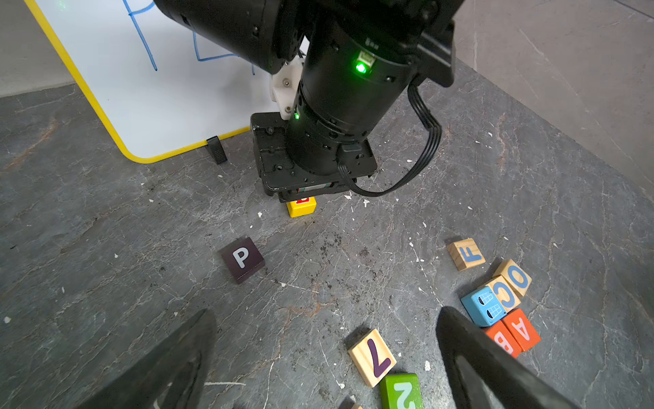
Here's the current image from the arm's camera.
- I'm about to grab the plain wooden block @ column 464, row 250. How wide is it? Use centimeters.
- About 3.4 centimeters
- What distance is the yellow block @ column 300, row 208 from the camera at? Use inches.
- About 10.0 inches
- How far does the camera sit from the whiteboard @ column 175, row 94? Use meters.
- About 0.237 meters
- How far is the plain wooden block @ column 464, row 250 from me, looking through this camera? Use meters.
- About 0.270 meters
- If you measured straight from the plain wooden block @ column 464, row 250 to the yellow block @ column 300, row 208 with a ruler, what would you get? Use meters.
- About 0.198 meters
